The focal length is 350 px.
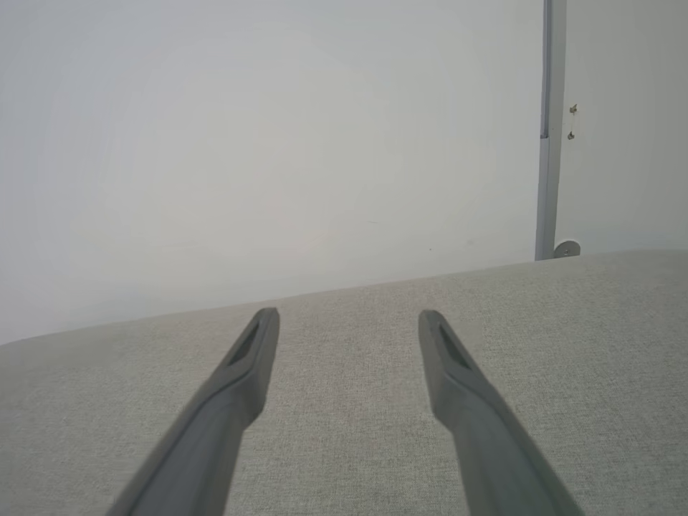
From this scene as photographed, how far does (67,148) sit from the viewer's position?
1.686ft

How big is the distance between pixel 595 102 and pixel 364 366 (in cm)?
51.0

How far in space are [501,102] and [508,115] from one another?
0.063 ft

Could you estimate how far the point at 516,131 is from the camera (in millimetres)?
475

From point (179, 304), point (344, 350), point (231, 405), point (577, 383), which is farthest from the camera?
point (179, 304)

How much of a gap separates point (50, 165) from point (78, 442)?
1.422ft

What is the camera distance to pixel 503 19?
41.9 centimetres

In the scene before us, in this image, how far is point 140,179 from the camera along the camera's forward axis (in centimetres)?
53.1

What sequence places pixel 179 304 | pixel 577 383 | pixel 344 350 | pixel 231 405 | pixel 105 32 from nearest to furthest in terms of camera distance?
pixel 231 405, pixel 577 383, pixel 344 350, pixel 105 32, pixel 179 304

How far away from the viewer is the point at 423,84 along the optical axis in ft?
1.496

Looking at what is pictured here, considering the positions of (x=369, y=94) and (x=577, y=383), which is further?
(x=369, y=94)

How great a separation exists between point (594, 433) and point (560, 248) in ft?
1.533

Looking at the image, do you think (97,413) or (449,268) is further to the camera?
(449,268)

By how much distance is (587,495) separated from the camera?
18.0 centimetres

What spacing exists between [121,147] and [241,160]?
0.177 metres

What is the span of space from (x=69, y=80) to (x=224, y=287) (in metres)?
0.368

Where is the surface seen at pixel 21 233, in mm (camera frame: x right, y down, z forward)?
(-549, -42, 587)

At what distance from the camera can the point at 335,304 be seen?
38.7cm

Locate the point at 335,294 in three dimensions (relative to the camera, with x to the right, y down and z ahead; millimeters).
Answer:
(-10, 42, 406)

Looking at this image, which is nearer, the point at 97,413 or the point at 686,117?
the point at 97,413

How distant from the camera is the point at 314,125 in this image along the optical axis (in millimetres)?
485

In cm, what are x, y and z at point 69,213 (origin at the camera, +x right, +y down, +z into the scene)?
(-44.5, -7.1, 56.4)

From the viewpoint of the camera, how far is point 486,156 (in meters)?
0.491
